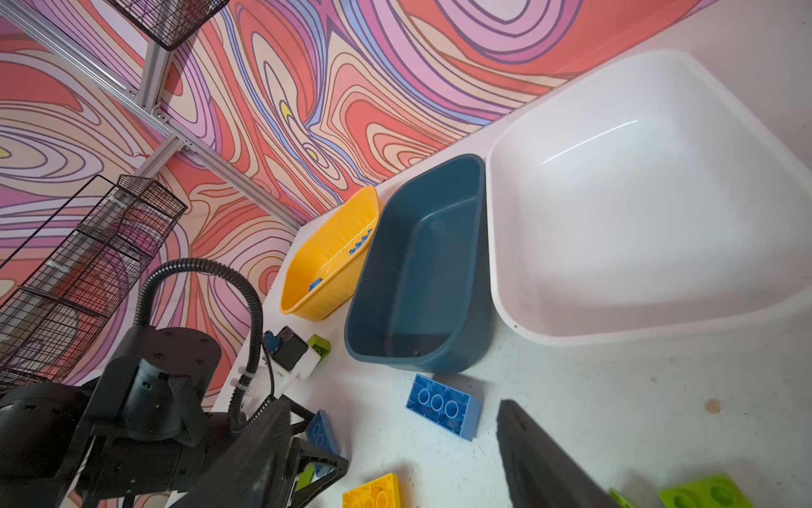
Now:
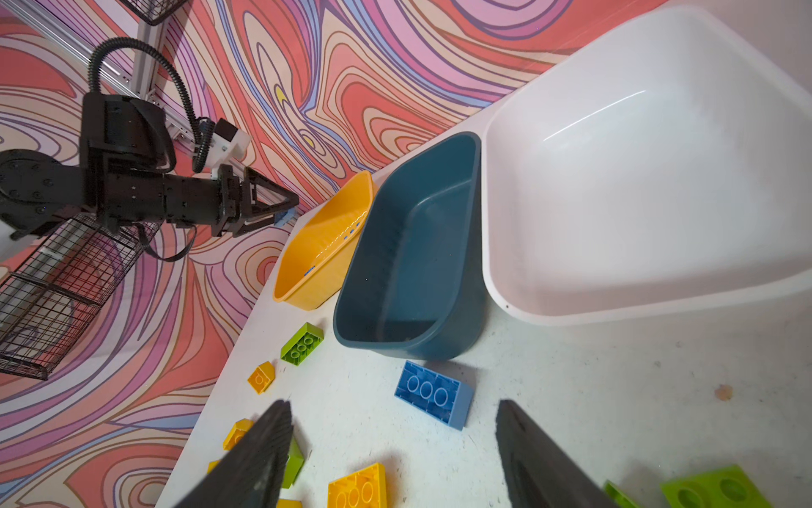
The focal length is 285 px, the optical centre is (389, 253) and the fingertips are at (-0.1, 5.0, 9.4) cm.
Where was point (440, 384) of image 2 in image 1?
[450, 397]
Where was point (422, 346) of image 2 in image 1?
[433, 361]
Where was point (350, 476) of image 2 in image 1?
[364, 486]
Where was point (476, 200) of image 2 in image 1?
[482, 221]
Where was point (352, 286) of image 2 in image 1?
[362, 301]
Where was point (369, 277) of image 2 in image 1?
[378, 291]
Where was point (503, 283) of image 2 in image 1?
[510, 303]
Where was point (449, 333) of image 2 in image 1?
[458, 348]
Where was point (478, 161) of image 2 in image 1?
[483, 183]
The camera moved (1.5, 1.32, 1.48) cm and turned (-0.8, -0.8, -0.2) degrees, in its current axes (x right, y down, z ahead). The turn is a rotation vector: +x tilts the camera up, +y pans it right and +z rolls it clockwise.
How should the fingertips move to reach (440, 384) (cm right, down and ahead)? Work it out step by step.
Match in image 1: (450, 397)
Lens distortion: small
Without the rotation = (450, 397) rotated by (0.8, 0.8, 0.2) degrees = (453, 393)
Parallax in x = 453 - 440 = 13 px
Pixels from centre = 453 - 389 = 64 px
Depth = (focal length × move right - pixels from centre × move ahead) / parallax = (285 × 1.5 - 64 × 1.48) / 13 = (427.5 - 94.72) / 13 = 332.78 / 13 = 25.6 cm
Right of the camera ≈ 4.6 cm
Down from the camera ≈ 11.1 cm
Offset = (right, down, depth) - fingertips = (4.6, 11.1, 25.6) - (-0.1, 5.0, 9.4) = (4.7, 6.1, 16.2) cm
Would the fingertips close on that exact spot? no
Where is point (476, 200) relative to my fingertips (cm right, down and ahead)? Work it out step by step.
Match in image 1: (482, 221)
Lens distortion: small, but non-square pixels can throw off triangulation
Depth by eye ≈ 26.0 cm
Right of the camera ≈ 8.0 cm
Down from the camera ≈ -4.5 cm
Offset = (right, down, depth) - fingertips = (8.0, -4.5, 26.0) - (-0.1, 5.0, 9.4) = (8.1, -9.5, 16.6) cm
Would the fingertips close on that exact spot? no
